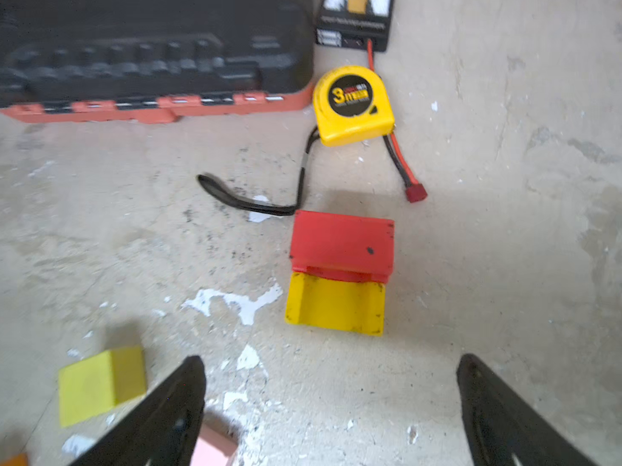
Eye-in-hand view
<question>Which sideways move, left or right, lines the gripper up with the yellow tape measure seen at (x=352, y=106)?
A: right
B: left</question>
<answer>A</answer>
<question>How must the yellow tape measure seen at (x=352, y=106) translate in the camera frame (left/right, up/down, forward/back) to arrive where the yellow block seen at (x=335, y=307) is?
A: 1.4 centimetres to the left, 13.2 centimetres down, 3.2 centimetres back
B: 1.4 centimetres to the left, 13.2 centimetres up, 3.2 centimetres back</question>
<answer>A</answer>
